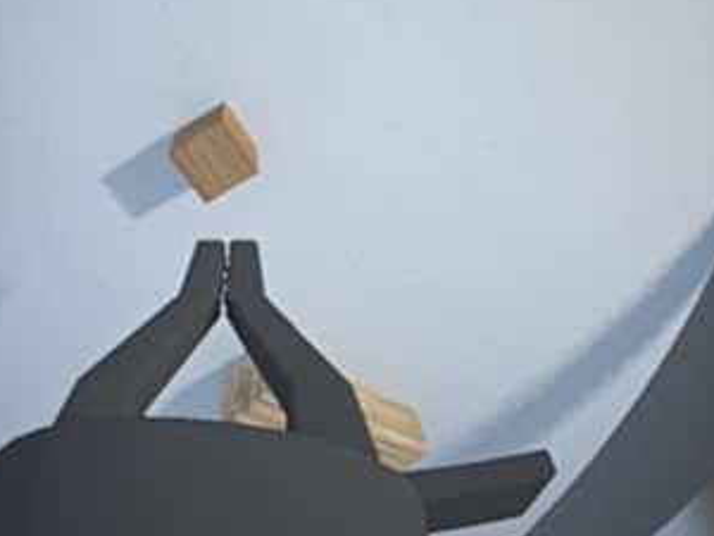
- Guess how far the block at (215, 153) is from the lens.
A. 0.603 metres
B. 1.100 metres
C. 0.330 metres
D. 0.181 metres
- D.
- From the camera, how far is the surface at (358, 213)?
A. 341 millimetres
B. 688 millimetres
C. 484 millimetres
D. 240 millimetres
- D.
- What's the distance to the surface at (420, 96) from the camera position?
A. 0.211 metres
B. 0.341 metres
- A.
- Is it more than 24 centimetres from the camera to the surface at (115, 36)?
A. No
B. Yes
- A.
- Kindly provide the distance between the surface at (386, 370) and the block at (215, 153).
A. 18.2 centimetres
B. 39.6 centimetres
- A.
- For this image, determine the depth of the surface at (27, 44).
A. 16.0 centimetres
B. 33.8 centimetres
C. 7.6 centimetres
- A.
